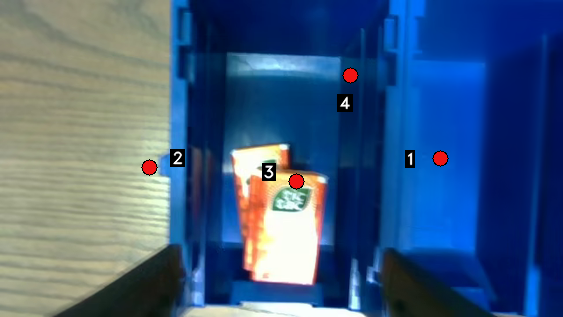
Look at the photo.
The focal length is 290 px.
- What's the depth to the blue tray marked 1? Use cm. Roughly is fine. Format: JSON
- {"estimate_cm": 20}
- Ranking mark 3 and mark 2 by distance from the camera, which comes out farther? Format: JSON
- {"estimate": "mark 2"}
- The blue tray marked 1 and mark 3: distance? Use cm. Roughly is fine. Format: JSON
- {"estimate_cm": 12}
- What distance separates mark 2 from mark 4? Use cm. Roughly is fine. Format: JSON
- {"estimate_cm": 15}
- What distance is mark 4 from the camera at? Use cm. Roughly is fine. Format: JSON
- {"estimate_cm": 18}
